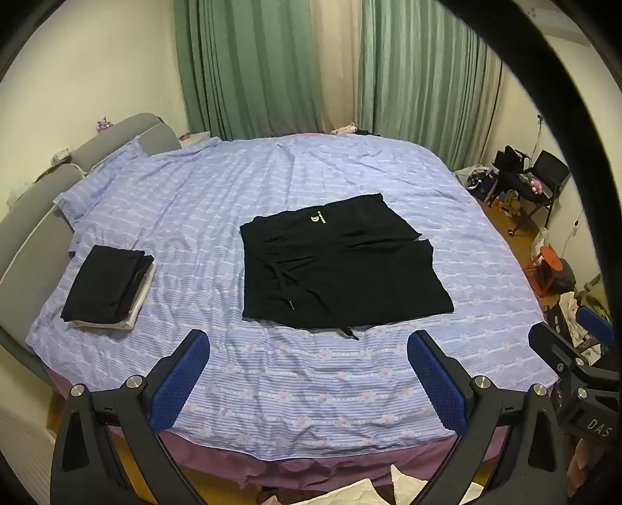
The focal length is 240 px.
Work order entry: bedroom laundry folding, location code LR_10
Q1. Camera-to-pixel (460, 219) range? I need it in centimetres.
A1. about 80.7 cm

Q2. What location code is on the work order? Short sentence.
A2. The location code is LR_10.

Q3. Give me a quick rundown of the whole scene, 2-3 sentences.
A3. It's a bedroom with a bed covered in a blue and white striped sheet, with a black garment spread out in the middle and a small folded stack near the headboard. Green curtains hang behind the bed, and a dark chair and assorted clutter sit on the right. Black gripper jaws with blue pads reach in from the bottom of the frame.

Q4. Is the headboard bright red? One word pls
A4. No

Q5. Roughly how far is the bed @ (311, 389) from pixel (275, 423) in the actual scene? I need it in centimetres.
A5. about 10.2 cm

Q6. Can you tell how far the bed @ (311, 389) is from the camera? I need it in centimetres.
A6. about 43.1 cm

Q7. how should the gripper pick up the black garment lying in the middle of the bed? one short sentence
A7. Pinch the fabric at an edge and lift slowly so the sheet underneath doesn't come with it.

